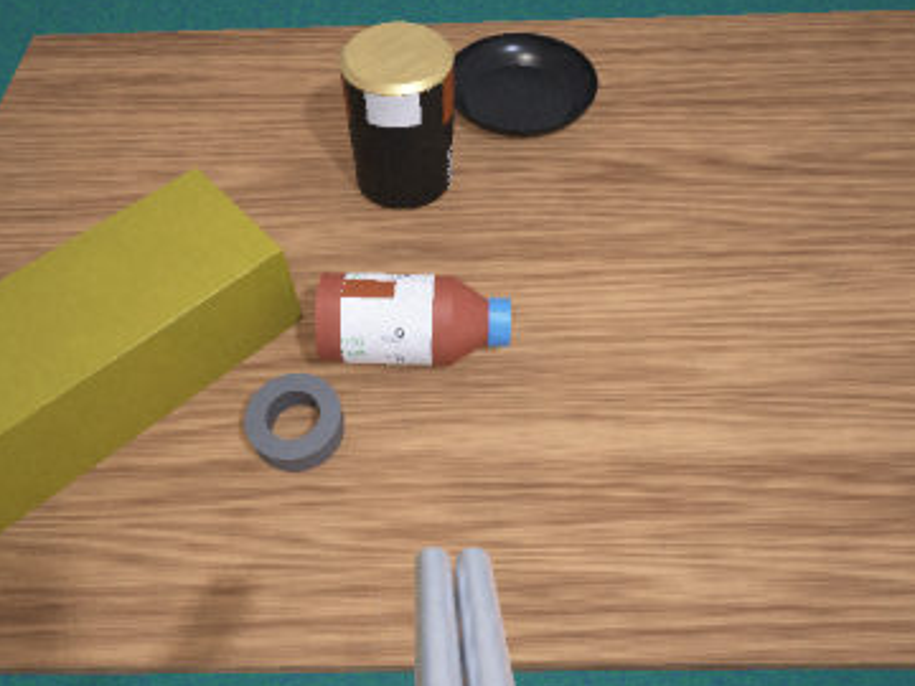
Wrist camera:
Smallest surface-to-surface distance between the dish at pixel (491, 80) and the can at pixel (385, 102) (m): 0.030
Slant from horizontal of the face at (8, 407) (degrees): 1
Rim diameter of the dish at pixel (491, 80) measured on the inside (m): 0.122
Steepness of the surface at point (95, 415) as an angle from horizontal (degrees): 90
